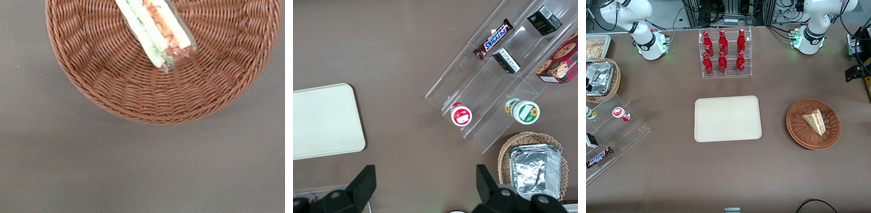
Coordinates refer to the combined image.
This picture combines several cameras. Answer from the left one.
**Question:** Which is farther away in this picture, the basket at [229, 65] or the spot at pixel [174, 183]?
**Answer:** the spot at pixel [174, 183]

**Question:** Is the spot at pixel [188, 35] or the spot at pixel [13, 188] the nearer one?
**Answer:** the spot at pixel [188, 35]

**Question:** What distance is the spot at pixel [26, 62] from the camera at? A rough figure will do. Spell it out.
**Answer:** five hundred eighty-two millimetres

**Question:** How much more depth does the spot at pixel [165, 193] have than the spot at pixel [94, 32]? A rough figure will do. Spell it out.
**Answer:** ninety-four millimetres

